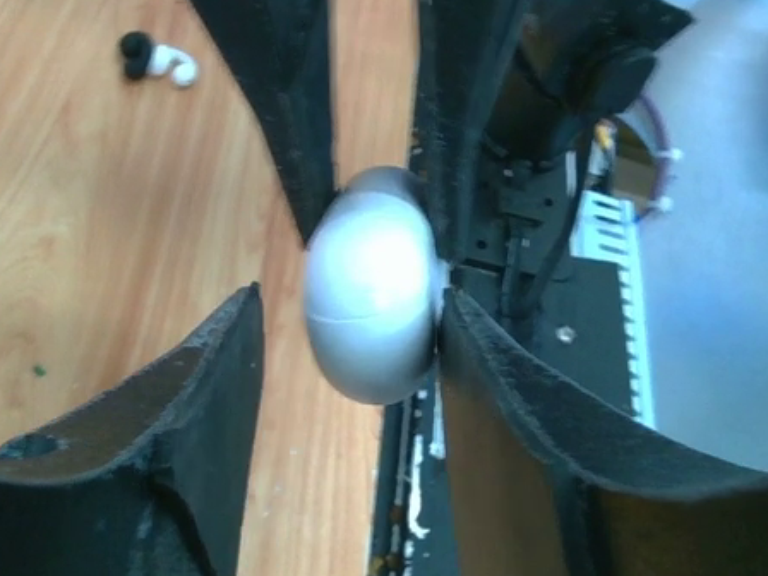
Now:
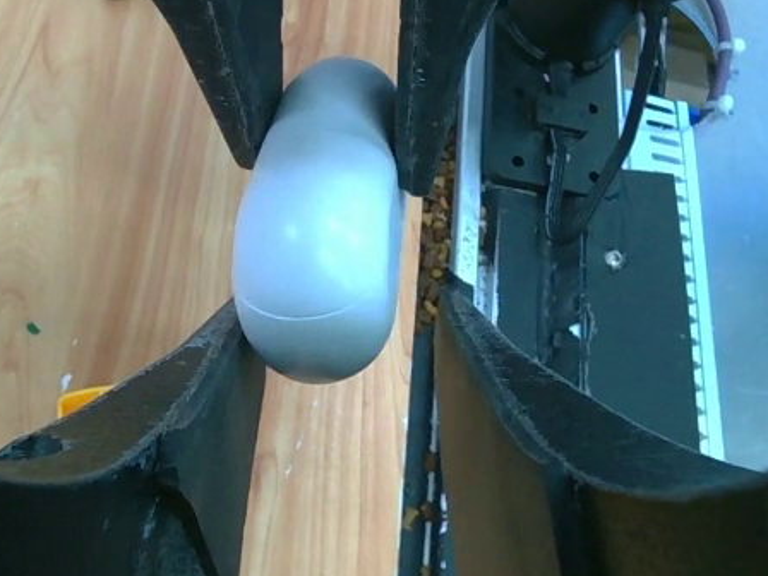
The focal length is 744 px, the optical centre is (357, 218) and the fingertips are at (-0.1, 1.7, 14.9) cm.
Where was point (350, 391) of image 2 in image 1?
[324, 443]
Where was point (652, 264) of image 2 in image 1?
[598, 341]
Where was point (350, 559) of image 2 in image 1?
out of view
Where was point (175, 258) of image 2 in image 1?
[172, 313]
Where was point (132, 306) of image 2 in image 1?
[131, 354]
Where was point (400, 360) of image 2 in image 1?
[370, 420]
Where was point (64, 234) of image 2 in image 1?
[73, 287]
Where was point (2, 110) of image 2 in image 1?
[24, 175]
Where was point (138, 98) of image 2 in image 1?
[145, 172]
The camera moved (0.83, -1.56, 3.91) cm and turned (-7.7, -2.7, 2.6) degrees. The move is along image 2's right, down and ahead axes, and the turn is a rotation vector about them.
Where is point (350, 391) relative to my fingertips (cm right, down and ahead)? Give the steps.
Match in image 1: (324, 443)
Lens distortion: small
With the camera's turn undone = (324, 443) rotated by (7.7, 2.7, -2.6) degrees = (367, 338)
Parallax in y = 338 − 391 = -53 px
Pixels from centre = 338 − 218 = 120 px
Depth = (focal length × move down − pixels from centre × move ahead) ÷ parallax = (744 × (-1.56) − 120 × 3.91) ÷ (-53) = (-1160.64 − 469.2) ÷ (-53) = -1629.84 ÷ (-53) = 30.8 cm
Right of the camera = (x − centre x) × depth ÷ focal length = (350 − 357) × 30.8 ÷ 744 = -0.3 cm
Down from the camera = (y − centre y) × depth ÷ focal length = (391 − 218) × 30.8 ÷ 744 = 7.2 cm
Offset = (right, down, depth) − fingertips = (-0.3, 7.2, 30.8) − (-0.1, 1.7, 14.9) = (-0.2, 5.5, 15.9) cm
If I closed now, would that point be between the fingertips? no
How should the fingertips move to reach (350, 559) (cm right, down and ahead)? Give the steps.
Match in image 1: out of view, so can't triangulate
Depth ≈ 28.1 cm
Right of the camera = (x − centre x) × depth ÷ focal length = (350 − 357) × 28.1 ÷ 744 = -0.3 cm
Down from the camera = (y − centre y) × depth ÷ focal length = (559 − 218) × 28.1 ÷ 744 = 12.9 cm
Offset = (right, down, depth) − fingertips = (-0.3, 12.9, 28.1) − (-0.1, 1.7, 14.9) = (-0.2, 11.2, 13.2) cm
If I closed now, would that point be between the fingertips? no
